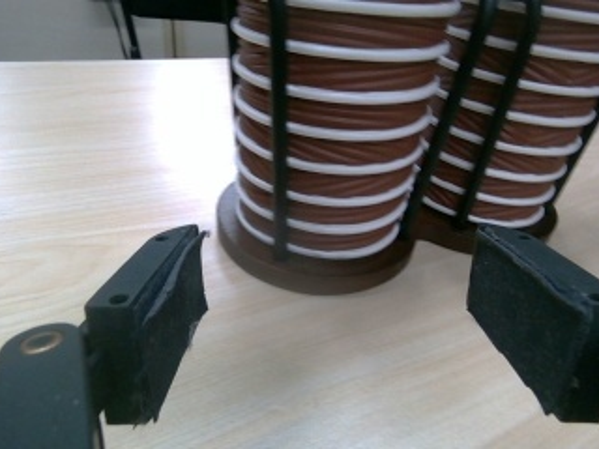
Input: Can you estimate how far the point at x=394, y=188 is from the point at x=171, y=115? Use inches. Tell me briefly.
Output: That's roughly 9.3 inches.
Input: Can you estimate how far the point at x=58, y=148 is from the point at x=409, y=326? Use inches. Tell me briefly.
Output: That's roughly 9.8 inches.
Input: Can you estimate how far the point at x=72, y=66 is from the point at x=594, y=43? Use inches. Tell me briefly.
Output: That's roughly 17.8 inches.
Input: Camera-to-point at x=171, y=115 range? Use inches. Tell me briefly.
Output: I'd estimate 13.4 inches.
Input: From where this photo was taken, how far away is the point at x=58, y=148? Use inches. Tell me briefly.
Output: Roughly 10.7 inches from the viewpoint.
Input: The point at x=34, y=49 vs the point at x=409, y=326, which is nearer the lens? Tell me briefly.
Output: I'd say the point at x=409, y=326.
